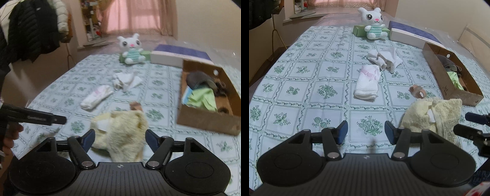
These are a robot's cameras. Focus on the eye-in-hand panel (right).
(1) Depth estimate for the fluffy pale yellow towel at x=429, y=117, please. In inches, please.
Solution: 7 inches.
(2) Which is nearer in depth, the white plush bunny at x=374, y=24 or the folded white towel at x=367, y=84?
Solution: The folded white towel.
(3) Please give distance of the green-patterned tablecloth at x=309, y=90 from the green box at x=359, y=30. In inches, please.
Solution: 16 inches.
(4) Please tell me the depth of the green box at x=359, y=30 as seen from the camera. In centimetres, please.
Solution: 50 centimetres.
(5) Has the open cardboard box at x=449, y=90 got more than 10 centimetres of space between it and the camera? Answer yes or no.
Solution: Yes.
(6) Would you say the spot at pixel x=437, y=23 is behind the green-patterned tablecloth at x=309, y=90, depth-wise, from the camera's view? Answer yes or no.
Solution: Yes.
